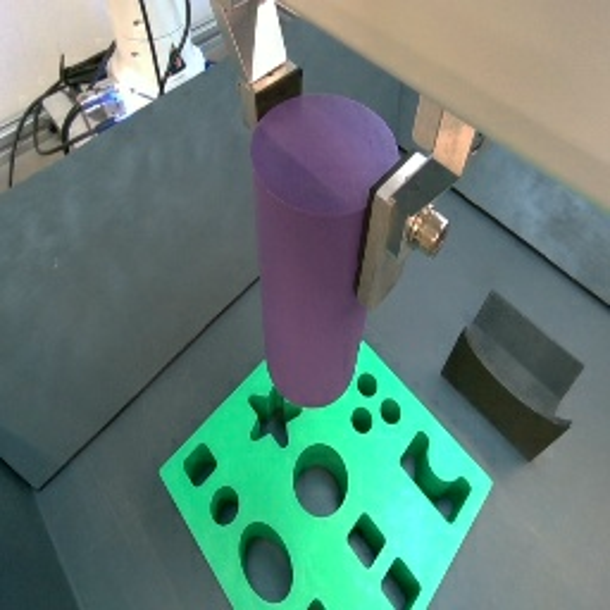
Tell me if the spot at [201, 41] is farther away than the spot at [389, 303]. True or false?
true

So how far away from us is the green block at pixel [334, 494] in this picture?
approximately 38.8 centimeters

